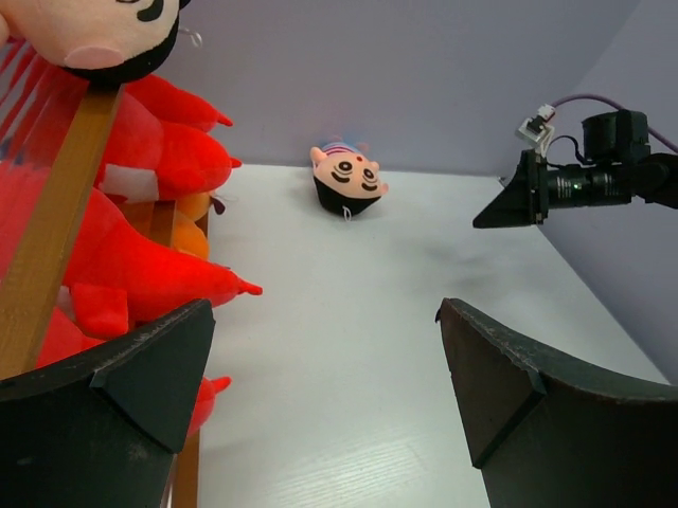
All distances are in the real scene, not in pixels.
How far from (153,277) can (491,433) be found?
0.831 feet

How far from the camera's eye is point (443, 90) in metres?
0.792

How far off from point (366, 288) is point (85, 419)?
0.578 metres

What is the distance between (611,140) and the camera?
534mm

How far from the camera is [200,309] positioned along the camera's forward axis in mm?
138

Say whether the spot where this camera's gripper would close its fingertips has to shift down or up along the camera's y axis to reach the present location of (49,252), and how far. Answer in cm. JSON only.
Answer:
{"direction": "up", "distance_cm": 2.0}

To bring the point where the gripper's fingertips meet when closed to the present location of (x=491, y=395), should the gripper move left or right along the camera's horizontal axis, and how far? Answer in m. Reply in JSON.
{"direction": "right", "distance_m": 0.042}

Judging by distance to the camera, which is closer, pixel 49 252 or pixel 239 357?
pixel 49 252

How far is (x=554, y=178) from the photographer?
0.558 meters

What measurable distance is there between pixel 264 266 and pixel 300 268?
0.180 feet

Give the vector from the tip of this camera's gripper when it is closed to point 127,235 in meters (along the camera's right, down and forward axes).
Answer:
(-0.148, -0.034, 0.147)

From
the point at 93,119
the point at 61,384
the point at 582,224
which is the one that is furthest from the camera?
the point at 582,224

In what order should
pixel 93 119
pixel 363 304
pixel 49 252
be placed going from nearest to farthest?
pixel 49 252
pixel 93 119
pixel 363 304

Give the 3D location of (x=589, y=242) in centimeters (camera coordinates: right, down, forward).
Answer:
(54.4, -3.8, 90.3)

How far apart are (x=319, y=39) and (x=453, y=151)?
42.9 cm

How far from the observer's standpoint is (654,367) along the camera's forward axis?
751 millimetres

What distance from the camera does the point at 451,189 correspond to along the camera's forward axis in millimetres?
936

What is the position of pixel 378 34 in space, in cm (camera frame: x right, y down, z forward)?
(5.9, -36.3, 66.2)

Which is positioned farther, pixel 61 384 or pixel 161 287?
pixel 161 287

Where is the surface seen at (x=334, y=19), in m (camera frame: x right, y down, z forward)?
(-0.011, -0.363, 0.620)

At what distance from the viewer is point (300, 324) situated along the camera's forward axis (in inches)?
22.14

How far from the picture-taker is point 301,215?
0.714 metres

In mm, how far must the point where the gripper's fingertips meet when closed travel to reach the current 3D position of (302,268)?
486

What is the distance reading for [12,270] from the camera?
0.580ft

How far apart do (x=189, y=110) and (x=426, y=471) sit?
0.496m

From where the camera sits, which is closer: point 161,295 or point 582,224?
point 161,295

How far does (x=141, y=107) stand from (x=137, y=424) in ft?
1.168
